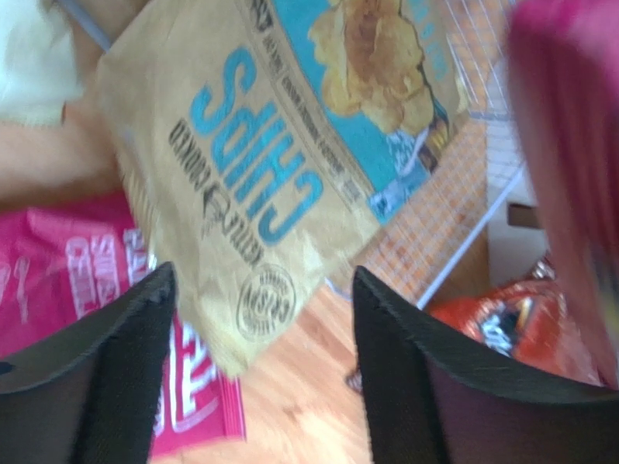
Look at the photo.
Q: Find the depth of the CHIPS bag at (286, 128).
A: Approx. 29.3 centimetres.
Q: In the left-right direction, how far is the CHIPS bag at (286, 128) from the fingers?
A: Right by 1.2 centimetres.
